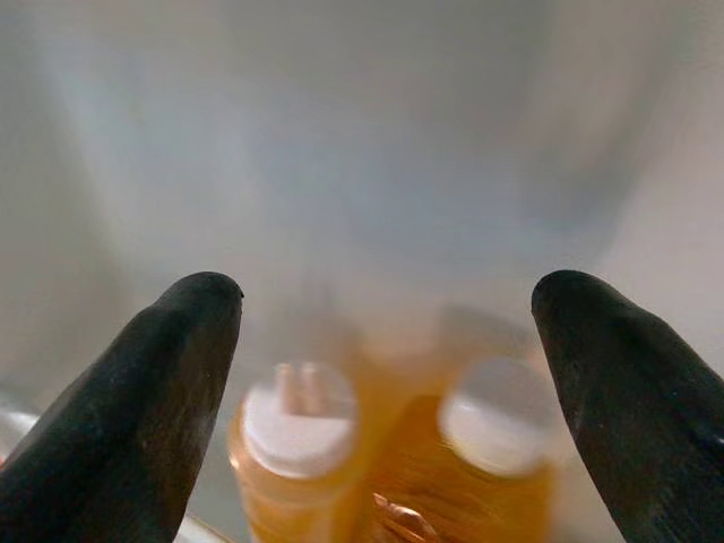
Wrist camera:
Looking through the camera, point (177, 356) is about 2.7 in away.
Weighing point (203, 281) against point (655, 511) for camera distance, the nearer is point (655, 511).
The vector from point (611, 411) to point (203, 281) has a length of 2.9 in.
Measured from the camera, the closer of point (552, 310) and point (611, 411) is point (611, 411).
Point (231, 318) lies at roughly 3.5 in from the camera.
